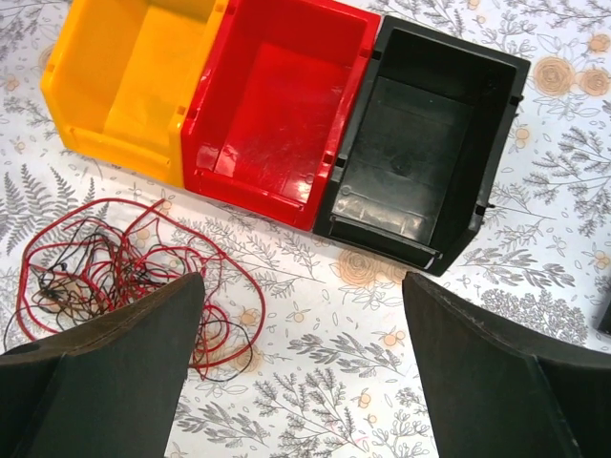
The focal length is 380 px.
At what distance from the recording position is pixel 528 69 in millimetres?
286

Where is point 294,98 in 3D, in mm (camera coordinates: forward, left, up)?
(368, 11, 132)

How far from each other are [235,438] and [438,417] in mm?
302

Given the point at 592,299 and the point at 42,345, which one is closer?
the point at 42,345

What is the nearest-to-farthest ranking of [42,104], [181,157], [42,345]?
1. [42,345]
2. [181,157]
3. [42,104]

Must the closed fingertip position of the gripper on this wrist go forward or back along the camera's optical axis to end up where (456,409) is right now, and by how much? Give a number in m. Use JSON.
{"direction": "back", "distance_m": 0.052}

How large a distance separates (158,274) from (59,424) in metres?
0.311

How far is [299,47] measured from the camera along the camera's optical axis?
357mm

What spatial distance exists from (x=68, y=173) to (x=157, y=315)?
1.133 ft

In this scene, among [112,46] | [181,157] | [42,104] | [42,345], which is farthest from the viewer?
[42,104]

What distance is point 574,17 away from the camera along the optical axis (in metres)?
0.367

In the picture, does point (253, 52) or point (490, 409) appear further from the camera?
point (253, 52)

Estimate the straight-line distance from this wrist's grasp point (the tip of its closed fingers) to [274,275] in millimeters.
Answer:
216

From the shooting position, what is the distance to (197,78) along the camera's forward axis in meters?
0.294

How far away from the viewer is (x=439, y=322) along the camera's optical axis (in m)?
0.110

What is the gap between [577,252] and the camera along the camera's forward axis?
1.165ft

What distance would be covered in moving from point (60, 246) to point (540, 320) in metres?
0.473

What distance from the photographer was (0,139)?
377 millimetres

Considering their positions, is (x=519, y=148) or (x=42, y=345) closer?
(x=42, y=345)

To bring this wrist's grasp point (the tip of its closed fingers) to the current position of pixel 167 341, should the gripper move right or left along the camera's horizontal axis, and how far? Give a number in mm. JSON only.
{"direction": "left", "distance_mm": 40}

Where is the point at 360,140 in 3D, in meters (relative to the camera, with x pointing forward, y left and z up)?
(0.363, -0.053, 0.090)

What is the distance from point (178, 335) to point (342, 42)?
297 mm

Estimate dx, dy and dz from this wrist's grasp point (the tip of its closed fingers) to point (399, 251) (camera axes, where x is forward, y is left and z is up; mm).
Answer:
(175, -82, 3)

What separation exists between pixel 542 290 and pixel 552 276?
1.7 cm

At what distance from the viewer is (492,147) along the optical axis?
28.5 cm

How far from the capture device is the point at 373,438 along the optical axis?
352mm

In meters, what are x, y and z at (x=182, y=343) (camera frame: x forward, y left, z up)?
(0.124, 0.041, -0.036)
